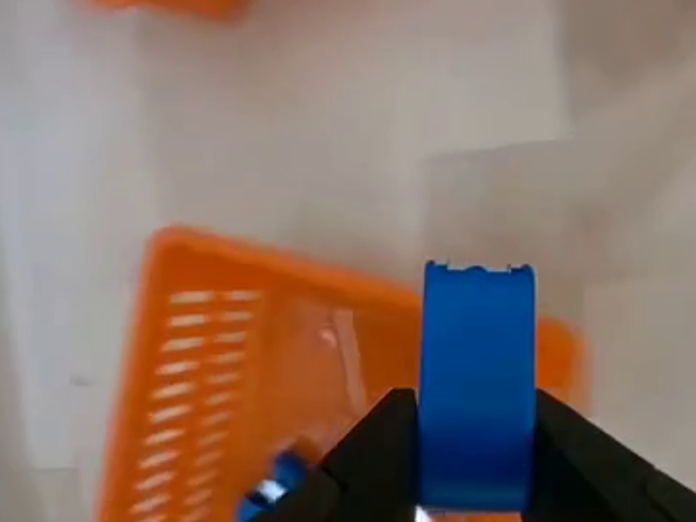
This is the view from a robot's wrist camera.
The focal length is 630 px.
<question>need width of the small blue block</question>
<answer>roughly 16 mm</answer>
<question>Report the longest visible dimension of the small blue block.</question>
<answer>roughly 35 mm</answer>
